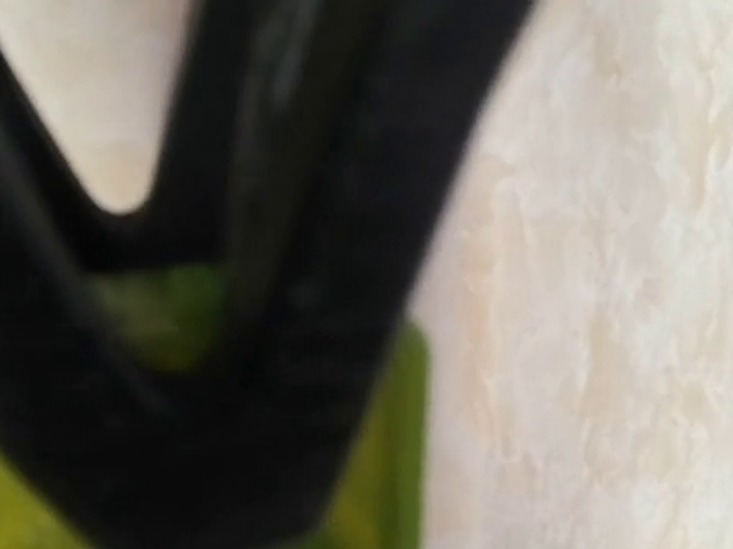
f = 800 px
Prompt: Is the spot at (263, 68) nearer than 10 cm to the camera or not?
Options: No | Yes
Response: Yes

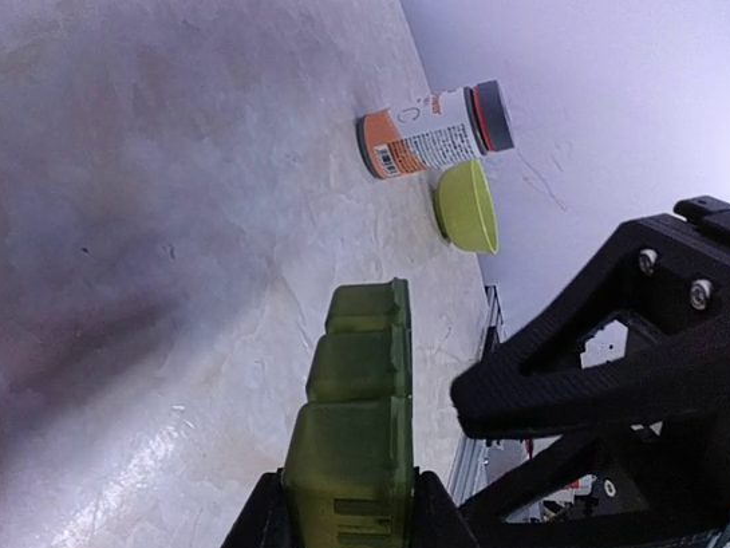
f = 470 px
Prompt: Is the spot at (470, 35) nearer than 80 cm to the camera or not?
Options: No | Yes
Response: Yes

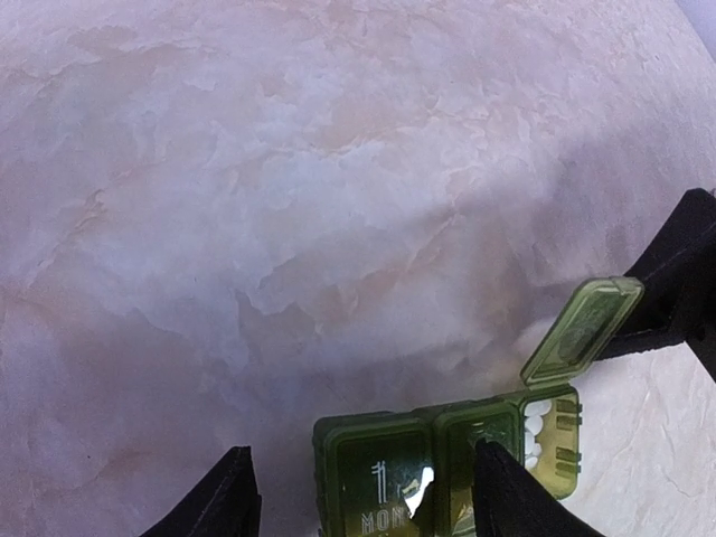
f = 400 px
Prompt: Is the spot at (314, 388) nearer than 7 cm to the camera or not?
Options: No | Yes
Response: No

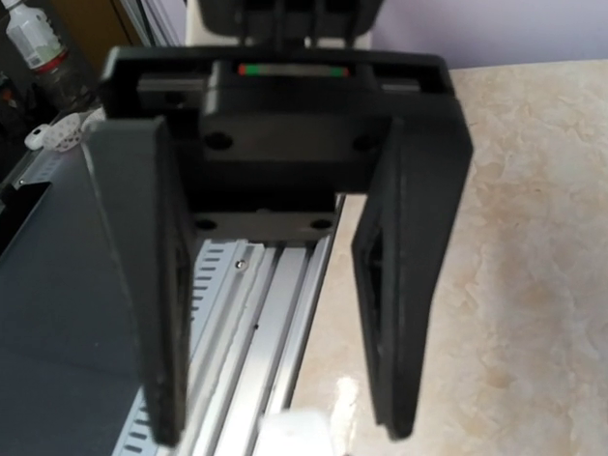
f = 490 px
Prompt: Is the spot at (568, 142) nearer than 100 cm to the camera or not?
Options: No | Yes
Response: Yes

